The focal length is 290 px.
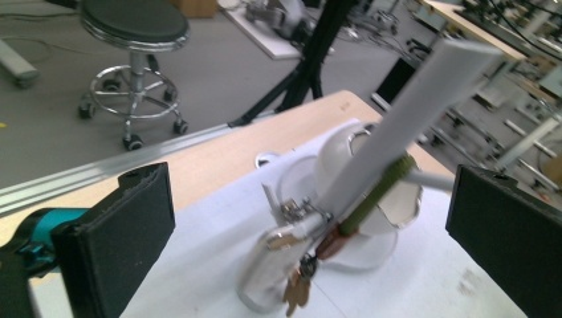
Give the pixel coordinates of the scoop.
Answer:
(285, 264)

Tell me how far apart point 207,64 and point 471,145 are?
201.0 cm

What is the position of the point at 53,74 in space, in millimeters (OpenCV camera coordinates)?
(-963, -357, 1207)

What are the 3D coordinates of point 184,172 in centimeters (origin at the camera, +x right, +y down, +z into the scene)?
(-12.0, 1.7, 36.0)

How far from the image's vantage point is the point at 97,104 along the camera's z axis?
104.4cm

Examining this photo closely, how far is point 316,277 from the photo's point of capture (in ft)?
1.002

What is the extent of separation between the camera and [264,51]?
2.069 metres

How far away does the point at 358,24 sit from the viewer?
3324 millimetres

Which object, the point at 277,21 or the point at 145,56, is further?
the point at 277,21

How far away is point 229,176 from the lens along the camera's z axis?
381 mm

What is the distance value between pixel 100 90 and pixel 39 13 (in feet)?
2.344

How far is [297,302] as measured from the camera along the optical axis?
0.239 m

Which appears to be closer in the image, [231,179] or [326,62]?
[231,179]

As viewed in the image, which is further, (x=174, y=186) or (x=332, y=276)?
(x=174, y=186)

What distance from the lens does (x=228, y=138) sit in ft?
1.406

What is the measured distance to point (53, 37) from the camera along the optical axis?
1361mm

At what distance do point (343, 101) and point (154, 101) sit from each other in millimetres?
820

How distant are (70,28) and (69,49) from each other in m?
0.196
